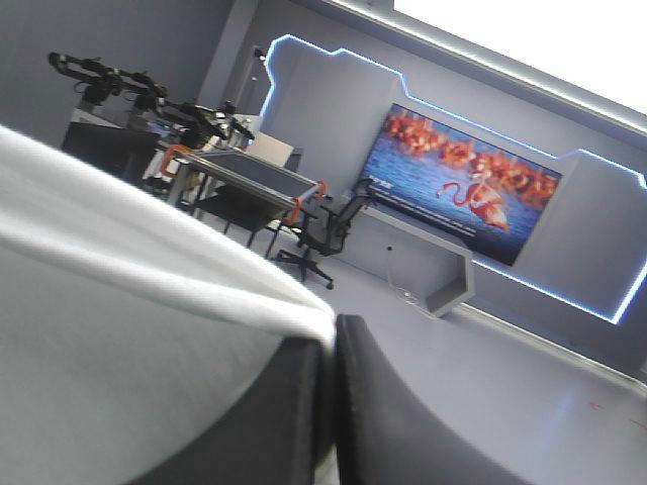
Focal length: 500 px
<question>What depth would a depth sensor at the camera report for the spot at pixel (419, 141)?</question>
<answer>I'd say 3.9 m.</answer>
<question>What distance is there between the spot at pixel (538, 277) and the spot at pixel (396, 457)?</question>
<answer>Looks like 4.1 m.</answer>
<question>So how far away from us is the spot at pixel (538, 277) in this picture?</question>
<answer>The depth is 3.8 m.</answer>
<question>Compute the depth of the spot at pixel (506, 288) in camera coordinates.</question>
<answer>I'd estimate 3.9 m.</answer>
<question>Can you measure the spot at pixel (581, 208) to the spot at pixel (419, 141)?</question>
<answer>My estimate is 1.3 m.</answer>
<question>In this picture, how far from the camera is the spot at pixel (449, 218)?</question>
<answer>Around 3.9 m.</answer>
